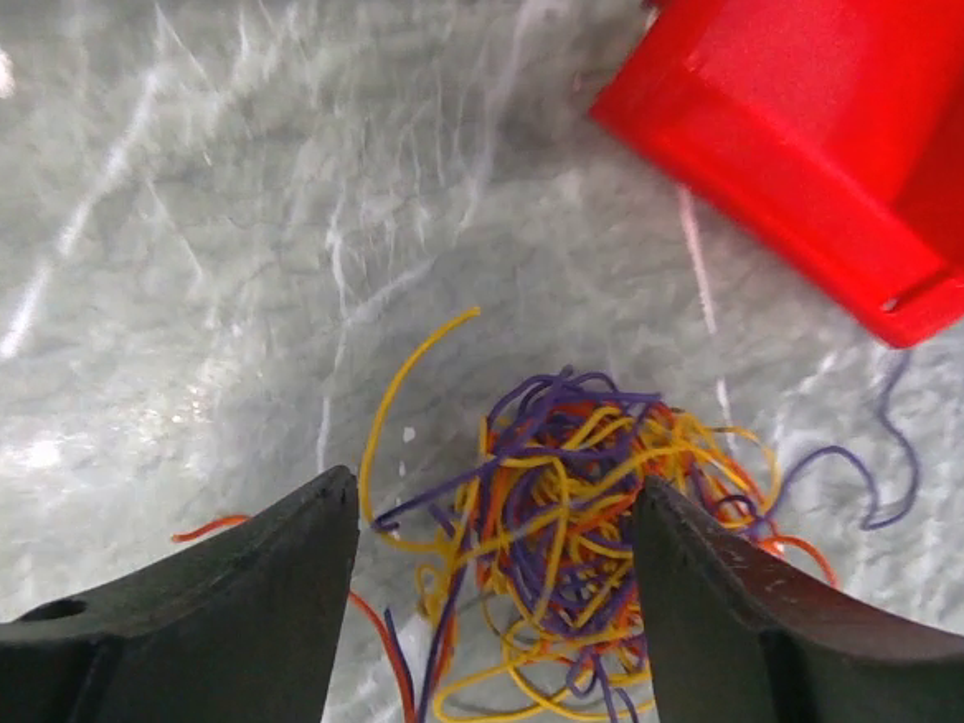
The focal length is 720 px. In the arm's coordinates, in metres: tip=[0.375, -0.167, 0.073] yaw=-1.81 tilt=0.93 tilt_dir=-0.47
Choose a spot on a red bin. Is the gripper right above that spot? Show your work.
Red bin: pixel (883, 149)
Where the gripper would land: (444, 462)
Gap right in the image ≈ 0.147 m
Gap up in the image ≈ 0.105 m
Image right, in the arm's axes = (cos(yaw), sin(yaw)) = (cos(-1.81), sin(-1.81)) = (-0.237, -0.972)
Image up, in the arm's axes = (-sin(yaw), cos(yaw)) = (0.972, -0.237)
Move = gap right · image right + gap up · image up = 0.147 · (-0.237, -0.972) + 0.105 · (0.972, -0.237) = (0.067, -0.168) m
Target = tip + move = (0.375, -0.167) + (0.067, -0.168) = (0.442, -0.335) m
Length of the move = √(0.067² + (-0.168)²) = 0.181 m
Lined up (within 0.02 m)? 0.181 ≥ 0.02, so no
